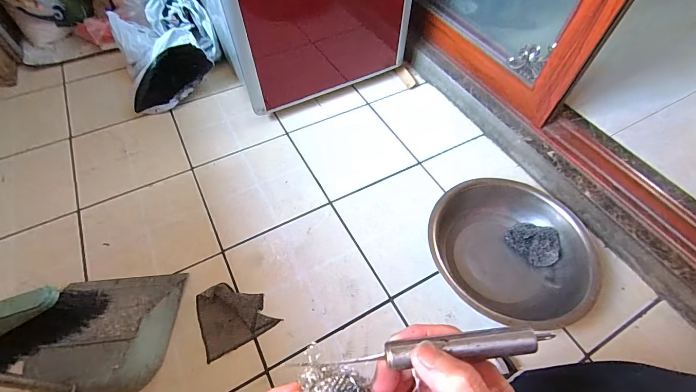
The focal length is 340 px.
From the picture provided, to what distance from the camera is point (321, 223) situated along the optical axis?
879mm

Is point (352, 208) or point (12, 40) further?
point (12, 40)

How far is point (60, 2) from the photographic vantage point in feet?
3.828

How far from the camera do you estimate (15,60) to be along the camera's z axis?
114.7 cm

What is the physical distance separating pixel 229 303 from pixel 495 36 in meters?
1.130

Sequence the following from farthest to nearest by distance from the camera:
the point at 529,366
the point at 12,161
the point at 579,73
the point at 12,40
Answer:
the point at 12,40
the point at 12,161
the point at 579,73
the point at 529,366

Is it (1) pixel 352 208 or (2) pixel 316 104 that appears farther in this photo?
(2) pixel 316 104

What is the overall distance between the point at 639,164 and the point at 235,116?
1.163m

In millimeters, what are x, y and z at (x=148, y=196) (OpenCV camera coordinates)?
(-537, 2, 904)

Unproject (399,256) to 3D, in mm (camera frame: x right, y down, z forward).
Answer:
(125, 148, 812)

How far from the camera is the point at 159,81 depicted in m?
1.039

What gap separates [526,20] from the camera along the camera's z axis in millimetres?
1104

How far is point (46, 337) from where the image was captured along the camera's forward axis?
472mm

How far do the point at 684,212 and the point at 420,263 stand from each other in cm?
64.1

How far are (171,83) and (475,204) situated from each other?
3.213ft

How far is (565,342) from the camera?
72.7 cm

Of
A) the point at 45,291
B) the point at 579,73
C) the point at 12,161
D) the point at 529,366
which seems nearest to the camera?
the point at 45,291

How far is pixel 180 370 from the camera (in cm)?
69.0

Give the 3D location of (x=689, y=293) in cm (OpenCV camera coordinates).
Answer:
(74.5, 21.2, 73.1)

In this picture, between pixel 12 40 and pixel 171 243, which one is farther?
pixel 12 40

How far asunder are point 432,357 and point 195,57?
3.706 feet

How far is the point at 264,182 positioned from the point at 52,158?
0.616 meters

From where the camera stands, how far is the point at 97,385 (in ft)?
1.963
